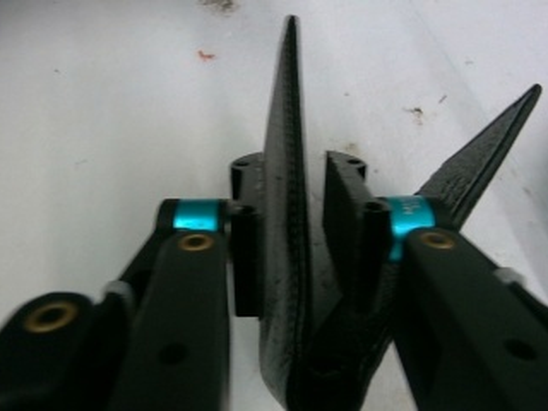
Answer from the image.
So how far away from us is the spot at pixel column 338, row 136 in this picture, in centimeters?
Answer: approx. 21.8 centimeters
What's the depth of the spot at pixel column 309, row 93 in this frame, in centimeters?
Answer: approx. 23.0 centimeters
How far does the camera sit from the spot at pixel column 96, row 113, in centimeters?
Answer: approx. 21.6 centimeters
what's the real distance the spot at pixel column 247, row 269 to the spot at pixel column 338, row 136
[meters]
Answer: approx. 0.145 meters
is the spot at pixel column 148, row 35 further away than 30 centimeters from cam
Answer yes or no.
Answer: no
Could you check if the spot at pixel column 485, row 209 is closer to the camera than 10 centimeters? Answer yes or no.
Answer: no
